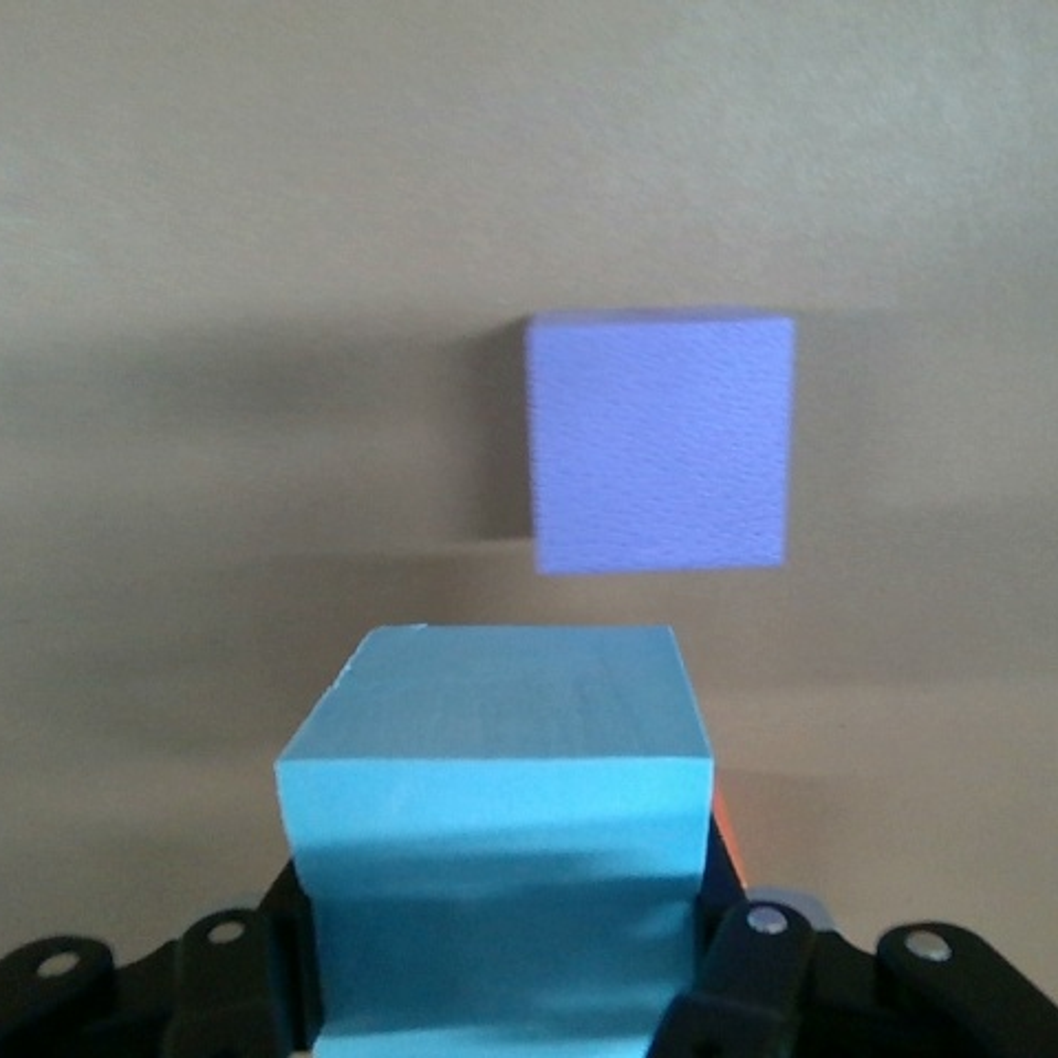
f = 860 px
So how far away from us is the purple block at (660,441) in this picture? (in cm) Answer in a sentence. I'd say 19.4 centimeters.
camera to the blue block at (497,851) distance pls
(in cm) Tell me briefly. 12.1 centimeters.
How far is the blue block at (497,851) to the purple block at (660,441)? (in cm) Answer in a sentence. The distance is about 10.4 centimeters.
How much is the width of the purple block at (660,441)? (in cm) Tell me briefly. Just about 5.9 centimeters.
